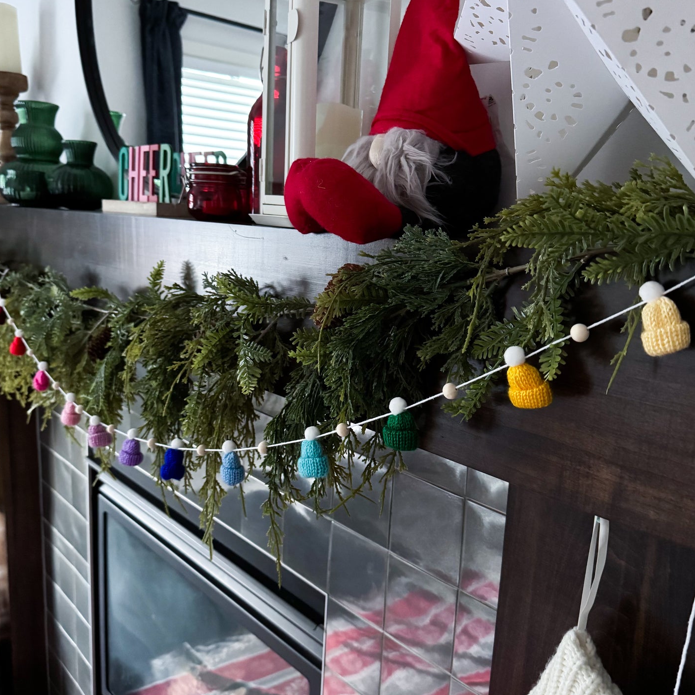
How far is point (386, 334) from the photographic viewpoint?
52 centimetres

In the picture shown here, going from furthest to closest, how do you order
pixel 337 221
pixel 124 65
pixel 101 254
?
pixel 124 65
pixel 101 254
pixel 337 221

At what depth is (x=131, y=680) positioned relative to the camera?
1.44 m

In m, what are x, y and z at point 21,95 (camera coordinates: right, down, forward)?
(-0.81, -0.63, 1.55)

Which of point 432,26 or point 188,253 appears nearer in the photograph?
point 432,26

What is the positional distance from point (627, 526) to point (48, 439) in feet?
5.19

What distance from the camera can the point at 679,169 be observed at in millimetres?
501

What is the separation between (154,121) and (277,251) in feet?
2.66

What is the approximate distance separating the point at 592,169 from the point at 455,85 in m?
0.14

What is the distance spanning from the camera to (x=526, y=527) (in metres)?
0.59

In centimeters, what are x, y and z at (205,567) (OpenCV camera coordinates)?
(-25, 38, 110)

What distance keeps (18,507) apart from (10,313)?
0.79 m

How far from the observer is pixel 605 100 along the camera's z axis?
0.45 meters

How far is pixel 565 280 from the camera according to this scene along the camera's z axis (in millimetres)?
410

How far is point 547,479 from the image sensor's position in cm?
45

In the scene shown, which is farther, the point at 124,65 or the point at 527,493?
the point at 124,65

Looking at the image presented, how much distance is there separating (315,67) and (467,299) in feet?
1.11

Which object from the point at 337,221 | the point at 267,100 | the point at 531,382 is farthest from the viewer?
the point at 267,100

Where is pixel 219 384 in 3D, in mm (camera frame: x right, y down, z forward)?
(-134, 39, 658)

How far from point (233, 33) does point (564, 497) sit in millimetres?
1081

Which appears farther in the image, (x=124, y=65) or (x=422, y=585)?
(x=124, y=65)

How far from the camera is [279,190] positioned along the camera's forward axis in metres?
0.72

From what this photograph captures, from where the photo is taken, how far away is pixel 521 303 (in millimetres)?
453
